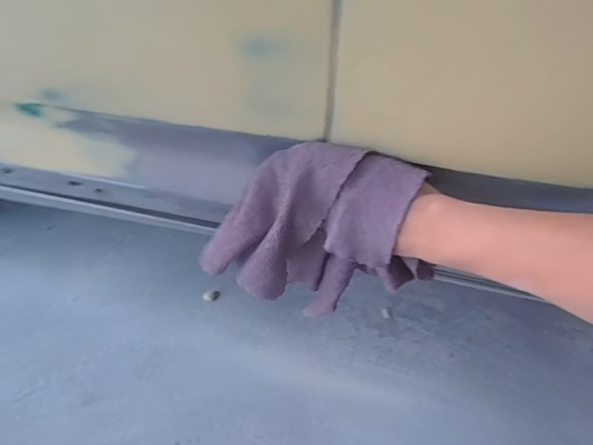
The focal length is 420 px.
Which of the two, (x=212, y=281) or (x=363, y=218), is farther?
(x=212, y=281)

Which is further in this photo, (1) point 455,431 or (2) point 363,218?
(1) point 455,431

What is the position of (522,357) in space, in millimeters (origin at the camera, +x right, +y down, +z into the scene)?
(375, 224, 704)

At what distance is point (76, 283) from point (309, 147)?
72.0 cm

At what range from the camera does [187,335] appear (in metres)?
0.79

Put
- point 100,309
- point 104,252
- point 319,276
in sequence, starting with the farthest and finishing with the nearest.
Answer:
point 104,252
point 100,309
point 319,276

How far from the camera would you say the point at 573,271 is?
0.25 metres

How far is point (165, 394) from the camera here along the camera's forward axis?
710 millimetres

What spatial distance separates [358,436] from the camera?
64.4 cm

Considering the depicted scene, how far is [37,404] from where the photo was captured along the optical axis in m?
0.71

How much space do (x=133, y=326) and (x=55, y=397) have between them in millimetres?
168

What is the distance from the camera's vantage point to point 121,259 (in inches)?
36.82

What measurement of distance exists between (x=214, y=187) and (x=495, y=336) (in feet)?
1.82

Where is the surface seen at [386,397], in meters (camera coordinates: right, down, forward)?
(0.145, 0.279, 0.680)

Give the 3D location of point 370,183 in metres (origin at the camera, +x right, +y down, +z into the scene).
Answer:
(0.067, -0.036, 0.386)

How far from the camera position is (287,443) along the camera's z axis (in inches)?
25.29

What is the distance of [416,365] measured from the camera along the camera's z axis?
0.71 metres

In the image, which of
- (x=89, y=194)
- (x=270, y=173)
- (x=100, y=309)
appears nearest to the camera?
(x=270, y=173)

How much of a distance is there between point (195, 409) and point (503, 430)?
478 mm

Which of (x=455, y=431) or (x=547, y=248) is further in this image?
(x=455, y=431)

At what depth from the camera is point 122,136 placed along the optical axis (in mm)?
488

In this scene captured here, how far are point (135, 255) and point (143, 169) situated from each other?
47.8 centimetres

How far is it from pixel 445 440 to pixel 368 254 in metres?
0.39
